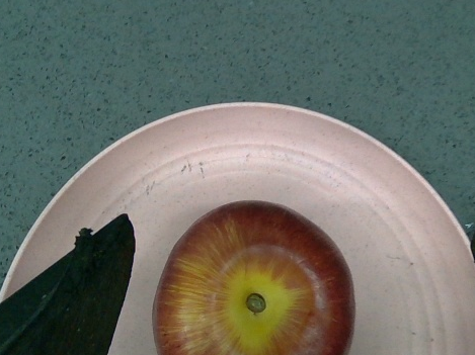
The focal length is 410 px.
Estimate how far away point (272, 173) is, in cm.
23.1
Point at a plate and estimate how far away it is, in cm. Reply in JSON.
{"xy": [425, 339], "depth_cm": 19.6}
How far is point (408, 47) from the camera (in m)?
0.302
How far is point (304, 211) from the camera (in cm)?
22.3
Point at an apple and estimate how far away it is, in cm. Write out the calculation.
Position in the image: (254, 308)
Opposite edges: (155, 297), (352, 297)
Size in pixels = 352 - 155 = 197 px
Actual size: about 7.0 cm
Distance from the camera = focal length * actual size / size in pixels = 410 * 7.0 / 197 = 14.6 cm
